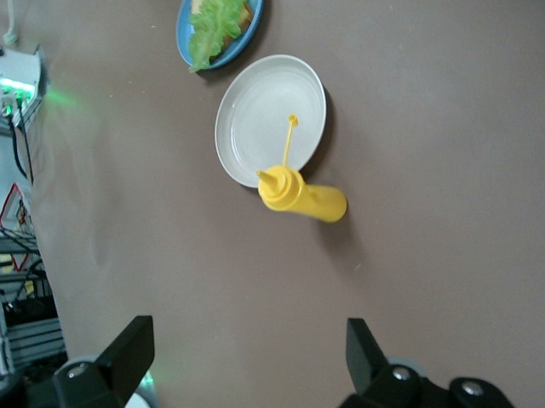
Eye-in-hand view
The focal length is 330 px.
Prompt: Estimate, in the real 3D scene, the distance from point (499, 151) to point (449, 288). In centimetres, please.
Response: 15.6 centimetres

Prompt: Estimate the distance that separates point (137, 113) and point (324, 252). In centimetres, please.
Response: 52.6 centimetres

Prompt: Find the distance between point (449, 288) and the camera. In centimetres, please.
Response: 35.9 centimetres

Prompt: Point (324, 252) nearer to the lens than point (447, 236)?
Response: no

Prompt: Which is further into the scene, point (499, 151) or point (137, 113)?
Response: point (137, 113)

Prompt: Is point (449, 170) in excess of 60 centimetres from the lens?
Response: no

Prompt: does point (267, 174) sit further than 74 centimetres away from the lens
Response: no

